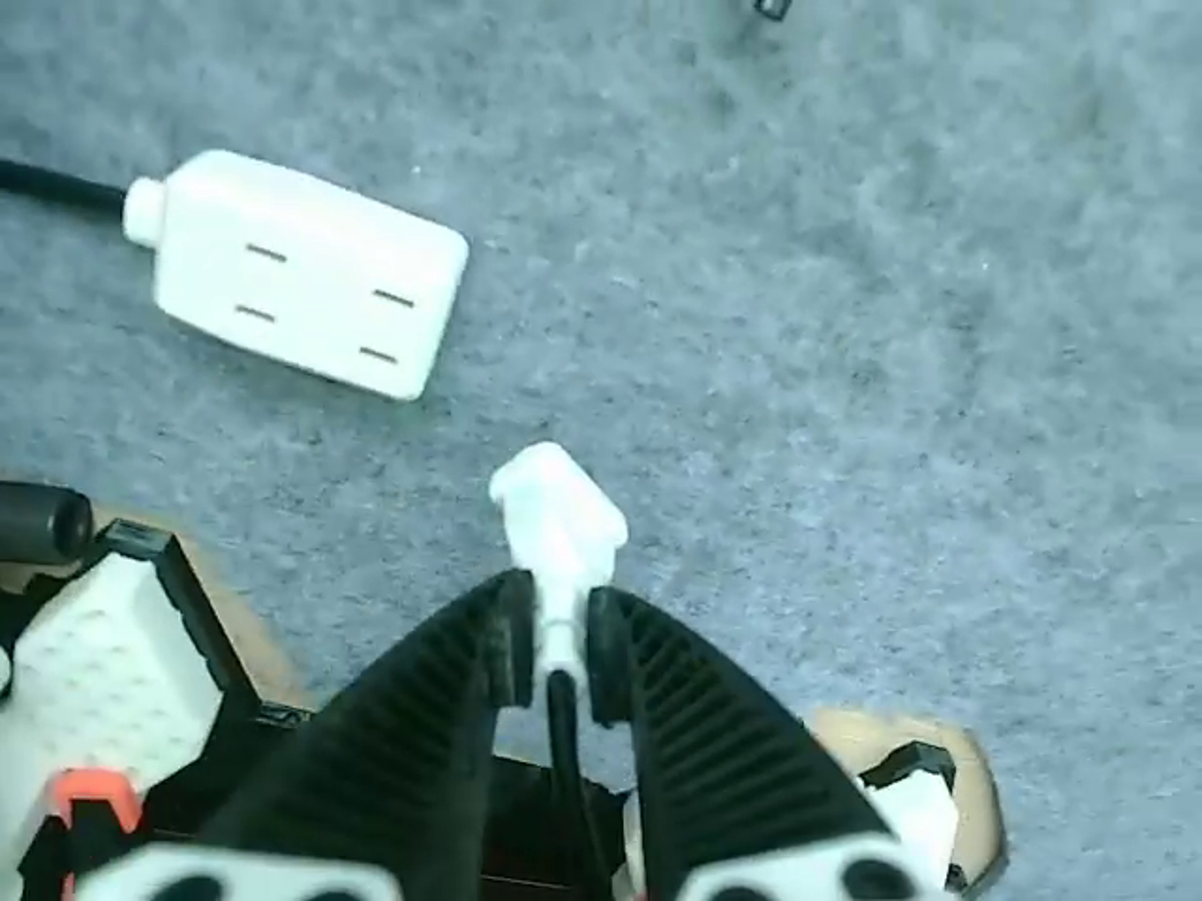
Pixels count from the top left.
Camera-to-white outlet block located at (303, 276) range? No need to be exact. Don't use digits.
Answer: fourteen centimetres
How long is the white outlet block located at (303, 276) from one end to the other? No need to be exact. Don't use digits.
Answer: six centimetres
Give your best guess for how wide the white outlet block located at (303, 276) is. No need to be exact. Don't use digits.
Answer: three centimetres
